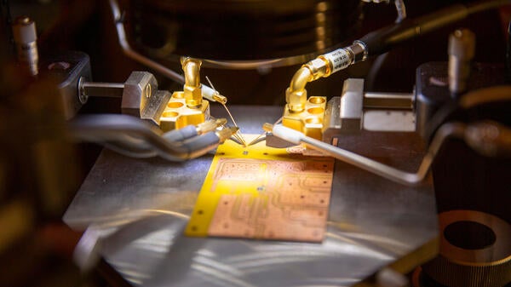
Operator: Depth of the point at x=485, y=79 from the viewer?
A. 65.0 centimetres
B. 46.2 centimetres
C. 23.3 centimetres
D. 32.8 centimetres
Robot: B
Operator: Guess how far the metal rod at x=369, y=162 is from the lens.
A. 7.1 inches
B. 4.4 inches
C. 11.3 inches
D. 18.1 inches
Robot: D
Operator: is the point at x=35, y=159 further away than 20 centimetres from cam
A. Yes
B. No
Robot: A
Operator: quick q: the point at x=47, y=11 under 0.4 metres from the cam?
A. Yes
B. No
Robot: B
